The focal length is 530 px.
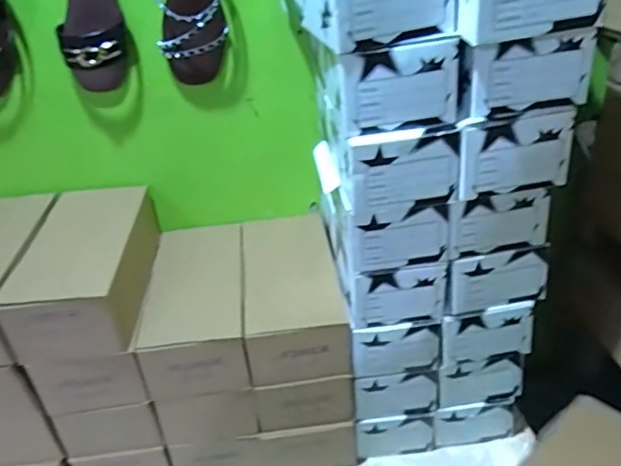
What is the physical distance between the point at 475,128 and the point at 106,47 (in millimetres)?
487

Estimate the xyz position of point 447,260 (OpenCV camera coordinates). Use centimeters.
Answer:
(17.0, 3.4, 67.4)

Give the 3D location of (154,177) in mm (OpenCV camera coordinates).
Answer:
(-255, -91, 843)

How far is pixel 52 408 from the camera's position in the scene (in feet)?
2.358

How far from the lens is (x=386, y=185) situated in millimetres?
588

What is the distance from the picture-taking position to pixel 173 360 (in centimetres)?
69.9

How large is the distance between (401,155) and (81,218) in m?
0.468

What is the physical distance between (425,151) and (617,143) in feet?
1.303

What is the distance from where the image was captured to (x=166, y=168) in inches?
33.03

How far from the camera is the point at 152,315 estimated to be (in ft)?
2.401

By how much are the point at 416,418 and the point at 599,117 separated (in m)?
0.532

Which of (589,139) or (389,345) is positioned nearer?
(389,345)

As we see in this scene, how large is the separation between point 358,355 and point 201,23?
495 mm

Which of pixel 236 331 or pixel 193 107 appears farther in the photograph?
pixel 193 107

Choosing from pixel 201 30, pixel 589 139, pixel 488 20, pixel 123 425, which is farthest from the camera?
pixel 589 139

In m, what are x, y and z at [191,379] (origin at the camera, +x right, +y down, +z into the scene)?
(-0.163, 0.197, 0.724)

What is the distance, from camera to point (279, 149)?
0.864 meters

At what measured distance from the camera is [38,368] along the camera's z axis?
2.190ft

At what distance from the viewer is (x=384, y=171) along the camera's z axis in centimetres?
57.5

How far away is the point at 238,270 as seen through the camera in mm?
811

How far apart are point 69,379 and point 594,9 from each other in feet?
2.385

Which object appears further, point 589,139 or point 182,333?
point 589,139

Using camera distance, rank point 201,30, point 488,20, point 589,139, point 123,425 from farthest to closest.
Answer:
point 589,139
point 123,425
point 201,30
point 488,20
